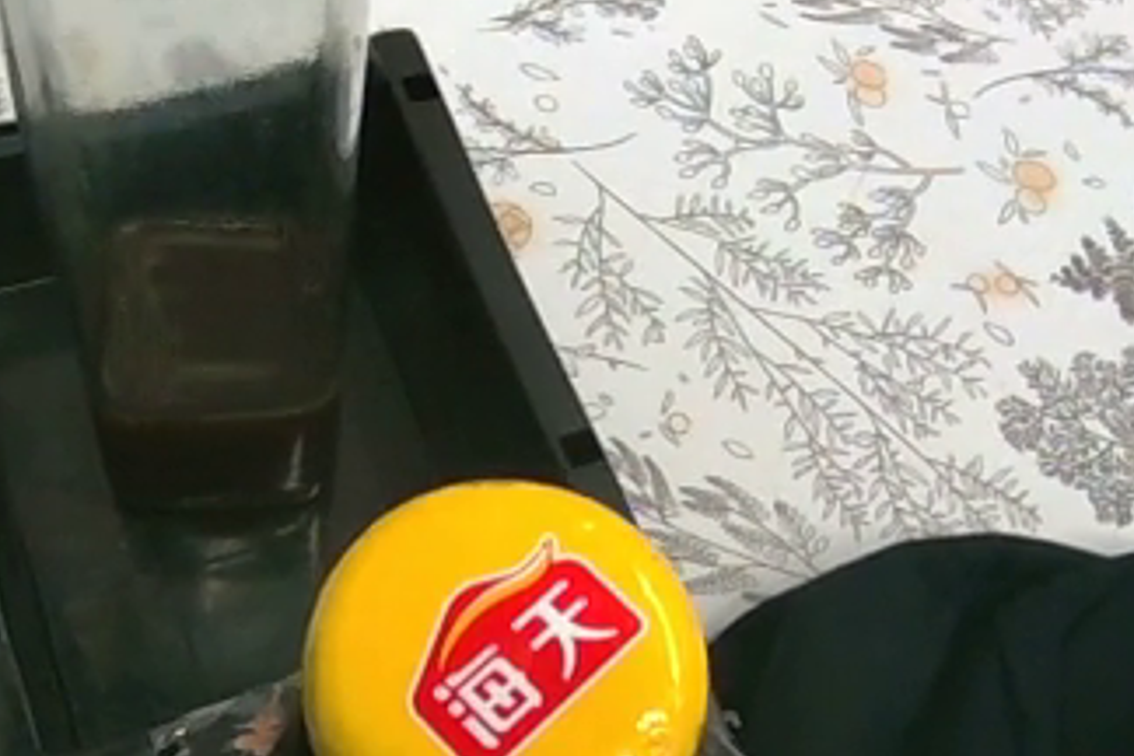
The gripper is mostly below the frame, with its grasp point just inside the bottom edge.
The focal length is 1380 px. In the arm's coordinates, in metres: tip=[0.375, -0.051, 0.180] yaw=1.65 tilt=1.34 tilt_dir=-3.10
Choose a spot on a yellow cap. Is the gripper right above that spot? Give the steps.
Yellow cap: pixel (505, 649)
Going straight down, the gripper lands at: (471, 731)
Offset right in the picture ≈ -0.005 m, ignoring height (the point only appears right of the landing spot because of the viewpoint)
Offset up in the picture ≈ -0.009 m, ignoring height (the point only appears above the landing spot because of the viewpoint)
Picture right, in the arm's axes = (cos(yaw), sin(yaw)) = (cos(1.65), sin(1.65)) = (-0.079, 0.997)
Picture up, in the arm's axes = (-sin(yaw), cos(yaw)) = (-0.997, -0.079)
Move = offset right × picture right + offset up × picture up = -0.005 × (-0.079, 0.997) + (-0.009) × (-0.997, -0.079) = (0.009, -0.004) m
Target = tip + move = (0.375, -0.051) + (0.009, -0.004) = (0.384, -0.055) m
Length of the move = √(0.009² + (-0.004)²) = 0.010 m
Lined up (within 0.02 m)? 0.010 < 0.02, so yes
